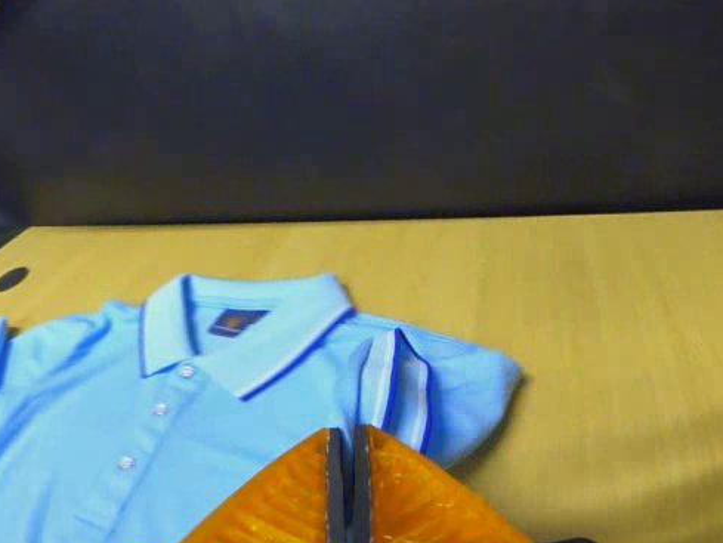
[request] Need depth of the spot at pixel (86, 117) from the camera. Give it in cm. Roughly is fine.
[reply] 39 centimeters
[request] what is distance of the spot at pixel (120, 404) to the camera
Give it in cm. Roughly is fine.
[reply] 27 centimeters
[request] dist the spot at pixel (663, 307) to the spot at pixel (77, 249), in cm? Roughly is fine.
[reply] 57 centimeters
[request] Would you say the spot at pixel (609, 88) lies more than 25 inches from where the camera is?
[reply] No
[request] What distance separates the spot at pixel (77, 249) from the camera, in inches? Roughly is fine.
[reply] 19 inches
